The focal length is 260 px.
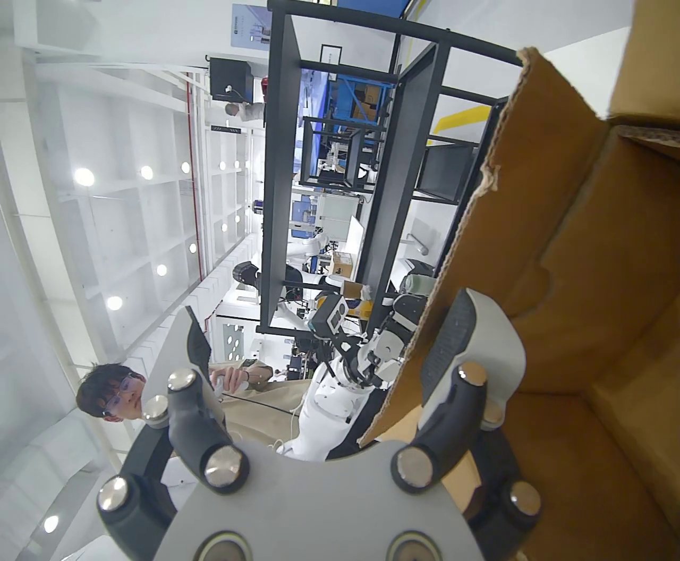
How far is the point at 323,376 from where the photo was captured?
1.560 feet

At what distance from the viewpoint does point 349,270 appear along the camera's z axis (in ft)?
5.795

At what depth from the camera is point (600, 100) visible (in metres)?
0.267

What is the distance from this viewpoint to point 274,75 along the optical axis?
1.665 feet

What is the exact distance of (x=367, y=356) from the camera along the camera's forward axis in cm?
36.8

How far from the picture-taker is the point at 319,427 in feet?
1.672

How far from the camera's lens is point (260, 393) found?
90.4 centimetres

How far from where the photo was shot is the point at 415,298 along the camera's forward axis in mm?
373
